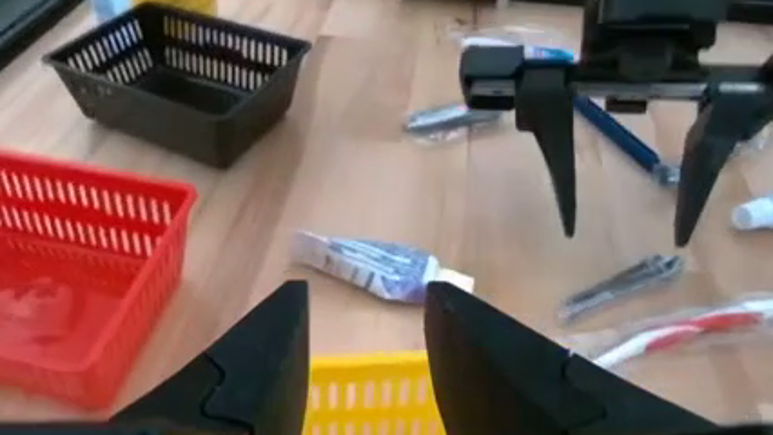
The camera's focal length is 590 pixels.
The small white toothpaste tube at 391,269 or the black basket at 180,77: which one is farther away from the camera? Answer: The black basket
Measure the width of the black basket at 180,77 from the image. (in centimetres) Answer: About 15.8 centimetres
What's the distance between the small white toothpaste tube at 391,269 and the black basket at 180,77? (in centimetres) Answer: About 26.3 centimetres
